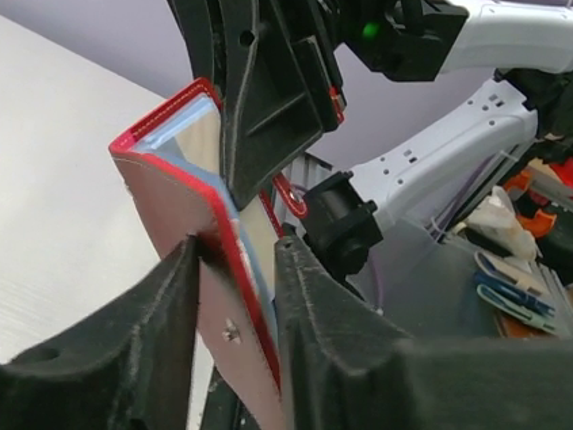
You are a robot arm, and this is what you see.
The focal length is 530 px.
[request] Where along the depth axis is the point at (369, 238), counting from the camera, in cm?
[reply] 55.3
[request] 58 cm: is the point at (142, 4) farther than that from the camera? Return a boolean.
[reply] True
[request] What's the camera's distance to the point at (244, 140), in cm?
[reply] 24.6
[request] What's the as-the-crow-flies distance from the point at (142, 4) to the point at (184, 356), in cm?
[reply] 75.0
[request] How far is the point at (369, 238) to the point at (405, 282), in cm?
[reply] 24.5
